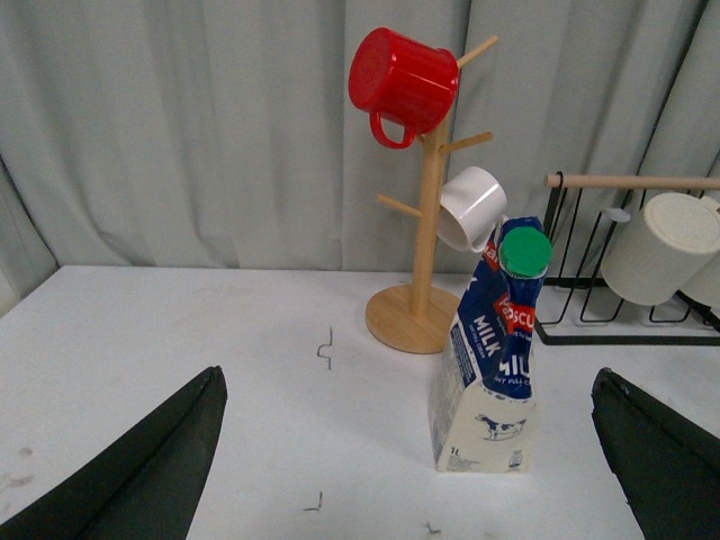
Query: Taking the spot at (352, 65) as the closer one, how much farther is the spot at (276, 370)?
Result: 3.3 in
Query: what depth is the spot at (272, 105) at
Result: 19.2 in
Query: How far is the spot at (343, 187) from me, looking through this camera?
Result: 21.2 in
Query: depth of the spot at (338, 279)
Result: 24.4 in
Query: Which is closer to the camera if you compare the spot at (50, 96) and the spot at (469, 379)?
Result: the spot at (469, 379)
